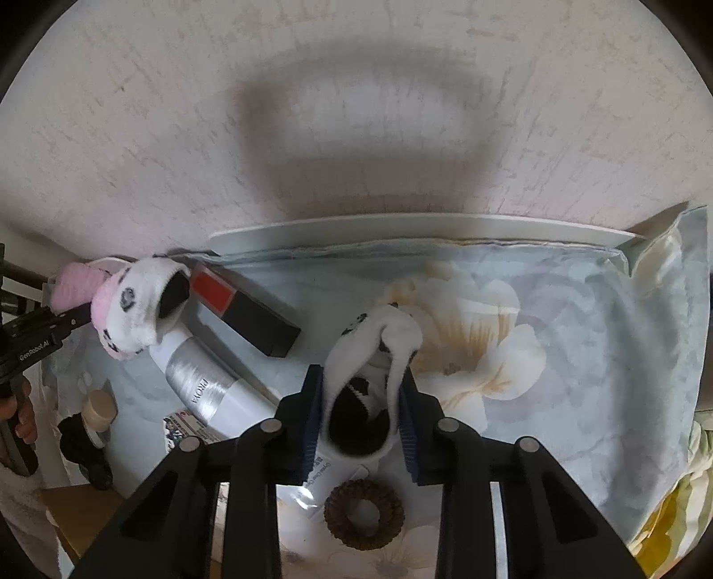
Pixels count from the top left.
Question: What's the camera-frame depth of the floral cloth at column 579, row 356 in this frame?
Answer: Looks like 11.4 cm.

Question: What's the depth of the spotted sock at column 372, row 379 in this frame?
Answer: Looks like 10.7 cm.

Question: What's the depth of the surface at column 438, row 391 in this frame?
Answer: Looks like 12.9 cm.

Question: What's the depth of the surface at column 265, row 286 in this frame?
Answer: Looks like 16.0 cm.

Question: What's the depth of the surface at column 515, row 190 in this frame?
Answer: Looks like 11.1 cm.

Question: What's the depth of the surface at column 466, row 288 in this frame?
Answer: Looks like 13.7 cm.

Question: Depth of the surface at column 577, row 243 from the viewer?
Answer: I'd say 12.6 cm.

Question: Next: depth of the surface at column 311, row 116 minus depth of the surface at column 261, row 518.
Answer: Roughly 4.5 cm farther from the camera.

